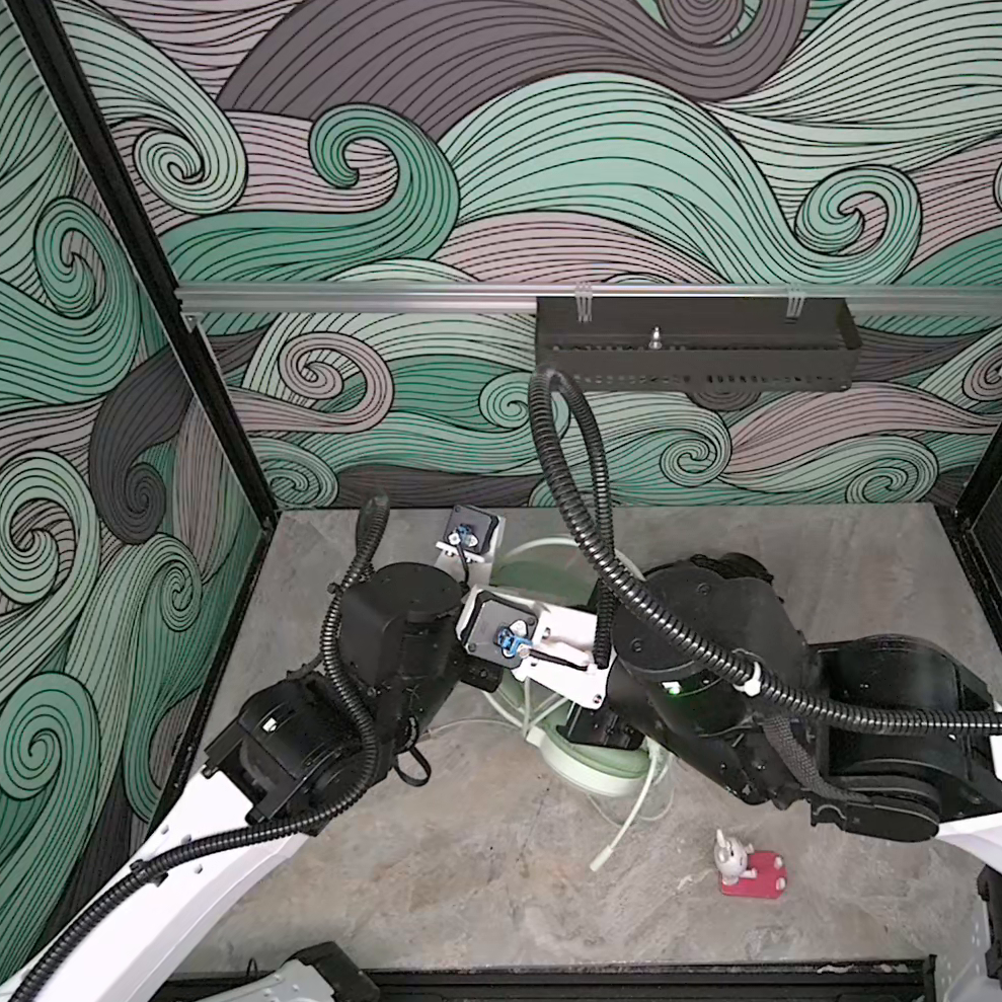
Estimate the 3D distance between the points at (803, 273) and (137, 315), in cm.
86.4
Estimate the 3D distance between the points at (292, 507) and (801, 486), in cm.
88.4
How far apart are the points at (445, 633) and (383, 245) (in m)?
0.688
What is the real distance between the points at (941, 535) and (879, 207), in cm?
55.0
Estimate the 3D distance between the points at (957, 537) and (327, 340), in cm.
106.0
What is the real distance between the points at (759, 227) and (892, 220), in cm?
16.5
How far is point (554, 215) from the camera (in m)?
0.906
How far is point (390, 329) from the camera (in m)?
1.044
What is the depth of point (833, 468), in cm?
123.6
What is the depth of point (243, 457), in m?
1.174
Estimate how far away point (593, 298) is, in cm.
96.5
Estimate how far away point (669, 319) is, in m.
0.990
